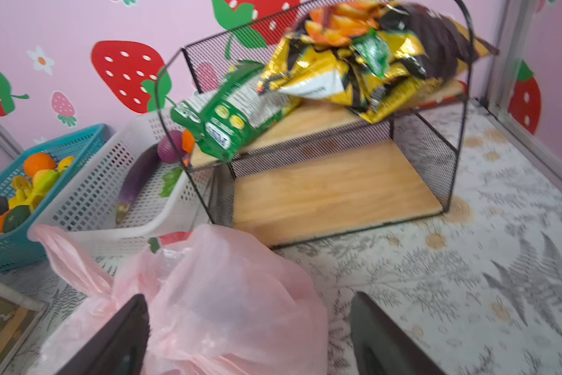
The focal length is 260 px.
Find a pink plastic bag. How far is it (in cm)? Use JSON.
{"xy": [239, 339], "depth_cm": 19.2}
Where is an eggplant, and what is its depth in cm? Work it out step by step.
Pixel: (143, 168)
Edge pixels: (116, 208), (157, 148)
Span in the image = √((157 - 116)² + (208 - 148)²) = 73 px
True span ≈ 15.6 cm
Depth = focal length · true span / span in the image = 260 · 15.6 / 73 = 55.6 cm
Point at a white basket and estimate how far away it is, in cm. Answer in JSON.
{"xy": [81, 210], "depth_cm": 48.7}
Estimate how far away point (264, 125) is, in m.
0.28
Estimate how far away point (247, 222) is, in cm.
41.0
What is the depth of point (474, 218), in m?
0.32
